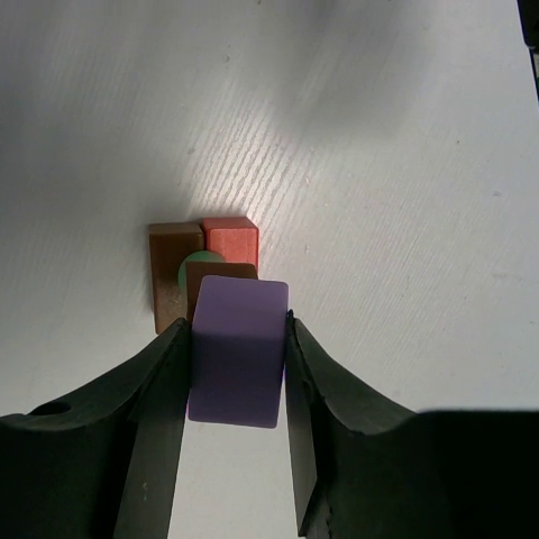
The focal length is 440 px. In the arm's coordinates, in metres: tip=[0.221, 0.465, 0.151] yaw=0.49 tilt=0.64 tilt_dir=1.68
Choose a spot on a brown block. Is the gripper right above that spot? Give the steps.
Brown block: at (173, 240)
Going straight down, the gripper lands at: (238, 325)
Gap right in the image ~ -0.012 m
Gap up in the image ~ 0.007 m
Image right, in the arm's axes = (cos(yaw), sin(yaw)) = (cos(0.49), sin(0.49)) = (0.882, 0.471)
Image up, in the arm's axes = (-sin(yaw), cos(yaw)) = (-0.471, 0.882)
Move = gap right * image right + gap up * image up = -0.012 * (0.882, 0.471) + 0.007 * (-0.471, 0.882) = (-0.014, 0.001) m
Target = tip + move = (0.221, 0.465) + (-0.014, 0.001) = (0.207, 0.466) m
Distance to move = sqrt((-0.014)**2 + 0.001**2) = 0.014 m
Lined up (within 0.02 m)? 0.014 < 0.02, so yes
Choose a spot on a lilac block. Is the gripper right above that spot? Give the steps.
Lilac block: at (240, 313)
Going straight down, the gripper lands at: (238, 325)
Gap right in the image ~ -0.001 m
Gap up in the image ~ 0.006 m
Image right, in the arm's axes = (cos(yaw), sin(yaw)) = (cos(0.49), sin(0.49)) = (0.882, 0.471)
Image up, in the arm's axes = (-sin(yaw), cos(yaw)) = (-0.471, 0.882)
Move = gap right * image right + gap up * image up = -0.001 * (0.882, 0.471) + 0.006 * (-0.471, 0.882) = (-0.004, 0.005) m
Target = tip + move = (0.221, 0.465) + (-0.004, 0.005) = (0.217, 0.470) m
Distance to move = sqrt((-0.004)**2 + 0.005**2) = 0.006 m
Lined up (within 0.02 m)? 0.006 < 0.02, so yes
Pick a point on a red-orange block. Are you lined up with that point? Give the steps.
Red-orange block: at (230, 236)
Going straight down, the gripper lands at: (238, 325)
Gap right in the image ~ 0.019 m
Gap up in the image ~ 0.008 m
Image right, in the arm's axes = (cos(yaw), sin(yaw)) = (cos(0.49), sin(0.49)) = (0.882, 0.471)
Image up, in the arm's axes = (-sin(yaw), cos(yaw)) = (-0.471, 0.882)
Move = gap right * image right + gap up * image up = 0.019 * (0.882, 0.471) + 0.008 * (-0.471, 0.882) = (0.013, 0.016) m
Target = tip + move = (0.221, 0.465) + (0.013, 0.016) = (0.234, 0.481) m
Distance to move = sqrt(0.013**2 + 0.016**2) = 0.021 m
Lined up (within 0.02 m)? 0.021 >= 0.02, so no
